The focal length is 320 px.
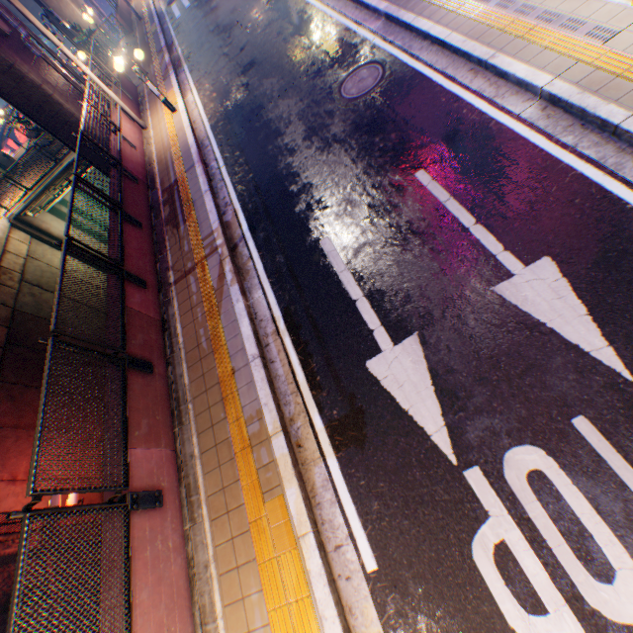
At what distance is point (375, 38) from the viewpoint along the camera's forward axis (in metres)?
8.15

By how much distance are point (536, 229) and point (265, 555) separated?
5854 mm

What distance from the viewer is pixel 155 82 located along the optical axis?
581 inches

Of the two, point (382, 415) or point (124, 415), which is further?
point (124, 415)

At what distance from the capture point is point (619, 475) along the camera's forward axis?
3184mm

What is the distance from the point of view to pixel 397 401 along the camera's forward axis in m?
4.46

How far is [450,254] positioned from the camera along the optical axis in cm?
493

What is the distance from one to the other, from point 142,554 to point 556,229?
7.14 metres

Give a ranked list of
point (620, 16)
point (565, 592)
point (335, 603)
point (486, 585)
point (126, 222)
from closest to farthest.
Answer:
point (565, 592) → point (486, 585) → point (335, 603) → point (620, 16) → point (126, 222)

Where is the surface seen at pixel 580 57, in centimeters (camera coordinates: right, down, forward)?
(412, -404, 495)

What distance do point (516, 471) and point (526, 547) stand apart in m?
0.72

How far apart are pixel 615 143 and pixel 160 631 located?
347 inches

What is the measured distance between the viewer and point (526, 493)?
11.3ft

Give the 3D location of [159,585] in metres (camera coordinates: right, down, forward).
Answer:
(-2.10, 3.59, 4.23)

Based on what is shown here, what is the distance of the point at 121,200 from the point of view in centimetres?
833

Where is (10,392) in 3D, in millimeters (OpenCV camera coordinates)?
(-12913, 3192, 13352)

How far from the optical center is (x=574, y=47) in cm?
506

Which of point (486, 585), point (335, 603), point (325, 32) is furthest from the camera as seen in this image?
point (325, 32)

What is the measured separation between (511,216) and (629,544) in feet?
13.2

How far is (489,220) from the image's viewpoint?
4.85 meters

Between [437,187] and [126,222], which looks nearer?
[437,187]

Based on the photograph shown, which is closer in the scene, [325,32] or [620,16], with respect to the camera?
[620,16]

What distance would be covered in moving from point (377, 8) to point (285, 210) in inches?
242
